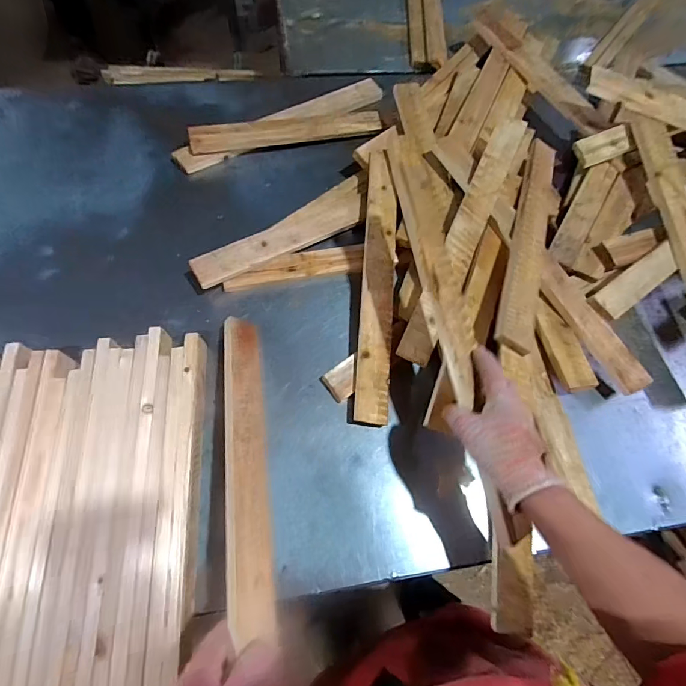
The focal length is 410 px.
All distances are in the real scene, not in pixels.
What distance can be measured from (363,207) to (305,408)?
38.5cm

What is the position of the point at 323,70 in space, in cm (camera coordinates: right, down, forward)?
(-4.7, -66.9, 101.3)

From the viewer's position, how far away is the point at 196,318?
686 millimetres

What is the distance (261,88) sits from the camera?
0.931 m

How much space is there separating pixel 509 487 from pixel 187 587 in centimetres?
40.2

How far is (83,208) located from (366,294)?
54.2 centimetres

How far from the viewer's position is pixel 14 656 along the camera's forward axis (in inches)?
18.03

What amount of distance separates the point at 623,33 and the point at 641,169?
2.069 feet

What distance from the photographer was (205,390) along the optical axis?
0.626 m

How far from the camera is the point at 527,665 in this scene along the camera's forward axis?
510 millimetres

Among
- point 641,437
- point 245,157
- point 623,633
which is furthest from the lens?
point 245,157

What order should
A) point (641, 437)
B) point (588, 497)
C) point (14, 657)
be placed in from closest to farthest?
point (14, 657) < point (588, 497) < point (641, 437)

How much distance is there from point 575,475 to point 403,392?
0.908 feet

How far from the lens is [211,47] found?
2157 millimetres

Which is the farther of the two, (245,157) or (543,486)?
(245,157)

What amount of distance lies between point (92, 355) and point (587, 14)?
1.575m

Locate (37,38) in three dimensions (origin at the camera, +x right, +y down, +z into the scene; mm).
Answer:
(-1302, -1298, 1785)

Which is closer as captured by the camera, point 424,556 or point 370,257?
point 424,556

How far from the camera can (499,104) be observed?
84.8 cm

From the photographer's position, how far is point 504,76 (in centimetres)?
90.3

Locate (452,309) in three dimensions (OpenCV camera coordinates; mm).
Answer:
(139, -42, 518)

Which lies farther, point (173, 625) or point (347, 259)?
point (347, 259)

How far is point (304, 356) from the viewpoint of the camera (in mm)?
666
